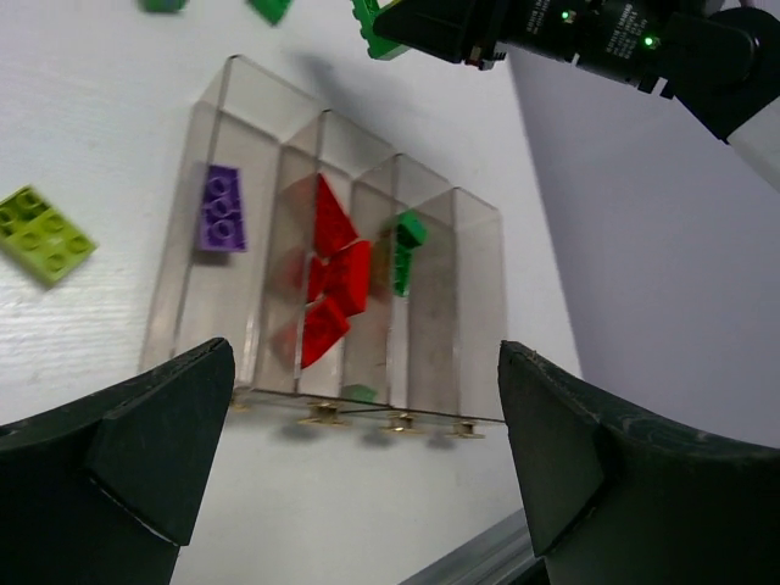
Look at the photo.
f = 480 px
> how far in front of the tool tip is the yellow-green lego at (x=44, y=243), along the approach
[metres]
About 0.105 metres.
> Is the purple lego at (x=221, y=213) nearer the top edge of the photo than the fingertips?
Yes.
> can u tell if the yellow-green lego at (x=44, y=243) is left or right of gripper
Left.
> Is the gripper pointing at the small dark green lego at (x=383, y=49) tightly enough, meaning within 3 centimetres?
No.
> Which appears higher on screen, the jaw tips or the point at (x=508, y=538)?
The jaw tips.
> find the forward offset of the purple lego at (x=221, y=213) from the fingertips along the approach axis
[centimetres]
About 17.7 centimetres.
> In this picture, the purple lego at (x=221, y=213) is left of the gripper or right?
Left.
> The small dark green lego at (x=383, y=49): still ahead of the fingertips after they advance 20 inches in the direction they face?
No.
